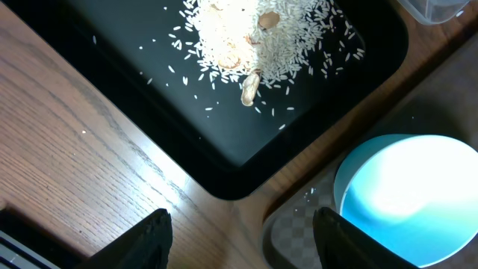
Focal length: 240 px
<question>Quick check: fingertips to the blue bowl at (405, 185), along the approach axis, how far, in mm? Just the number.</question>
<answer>117</answer>
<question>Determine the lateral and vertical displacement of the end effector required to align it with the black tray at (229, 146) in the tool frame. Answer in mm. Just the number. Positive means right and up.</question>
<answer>[-10, -37]</answer>
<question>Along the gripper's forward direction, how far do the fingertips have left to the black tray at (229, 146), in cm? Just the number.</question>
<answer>12.6</answer>
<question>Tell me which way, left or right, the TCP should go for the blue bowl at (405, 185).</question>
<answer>right</answer>
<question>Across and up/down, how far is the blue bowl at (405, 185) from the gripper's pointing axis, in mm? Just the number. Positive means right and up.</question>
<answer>[160, -74]</answer>
